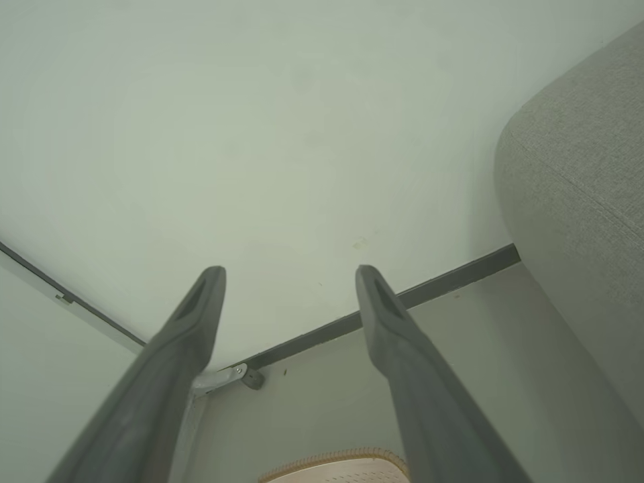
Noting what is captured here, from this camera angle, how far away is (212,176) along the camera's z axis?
56.8cm

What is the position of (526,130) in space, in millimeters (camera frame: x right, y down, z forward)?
(222, -121, 377)

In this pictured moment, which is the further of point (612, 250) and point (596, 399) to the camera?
point (596, 399)

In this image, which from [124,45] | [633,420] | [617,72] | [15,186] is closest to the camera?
[617,72]

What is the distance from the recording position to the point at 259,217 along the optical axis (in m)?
0.612

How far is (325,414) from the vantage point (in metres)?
0.657

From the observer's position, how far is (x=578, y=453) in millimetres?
394

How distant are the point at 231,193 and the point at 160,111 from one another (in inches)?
6.51

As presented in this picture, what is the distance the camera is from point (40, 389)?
0.602 meters

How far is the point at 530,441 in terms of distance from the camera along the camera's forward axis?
0.434m

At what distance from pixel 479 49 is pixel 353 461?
0.566 m

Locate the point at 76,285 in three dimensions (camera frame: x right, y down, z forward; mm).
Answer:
(-590, 103, 739)

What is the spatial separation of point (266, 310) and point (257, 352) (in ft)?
0.564

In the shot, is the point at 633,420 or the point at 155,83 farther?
the point at 155,83

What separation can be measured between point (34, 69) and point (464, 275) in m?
0.810

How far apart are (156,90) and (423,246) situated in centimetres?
51.8

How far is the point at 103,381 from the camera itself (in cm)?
70.9

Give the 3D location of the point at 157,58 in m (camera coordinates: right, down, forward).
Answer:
(-0.234, -0.260, 0.466)

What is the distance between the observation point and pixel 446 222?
1.974ft

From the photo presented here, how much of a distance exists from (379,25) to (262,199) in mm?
308

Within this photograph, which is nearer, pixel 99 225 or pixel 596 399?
pixel 596 399

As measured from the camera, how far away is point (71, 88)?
490 mm

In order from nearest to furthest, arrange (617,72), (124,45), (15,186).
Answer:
1. (617,72)
2. (124,45)
3. (15,186)
